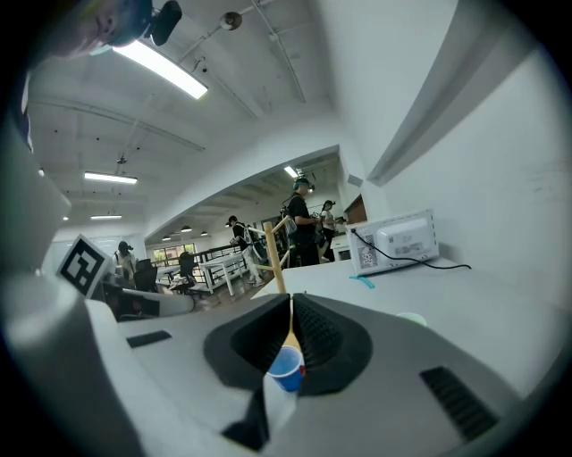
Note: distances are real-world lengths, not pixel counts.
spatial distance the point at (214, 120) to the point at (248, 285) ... 3.62 m.
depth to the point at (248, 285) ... 2.93 m.
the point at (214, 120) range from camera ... 2.02 m.
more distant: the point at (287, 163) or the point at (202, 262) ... The point at (202, 262).
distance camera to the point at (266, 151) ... 2.14 m.
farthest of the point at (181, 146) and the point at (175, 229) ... The point at (175, 229).
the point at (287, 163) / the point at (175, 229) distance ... 5.10 m.
